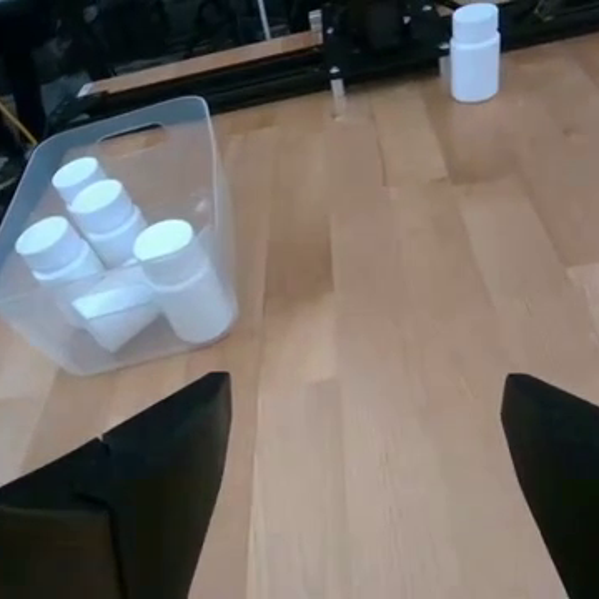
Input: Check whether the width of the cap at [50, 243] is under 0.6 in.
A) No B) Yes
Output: A
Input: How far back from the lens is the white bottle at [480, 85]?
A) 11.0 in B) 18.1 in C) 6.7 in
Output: B
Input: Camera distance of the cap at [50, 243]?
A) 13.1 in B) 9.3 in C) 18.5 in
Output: A
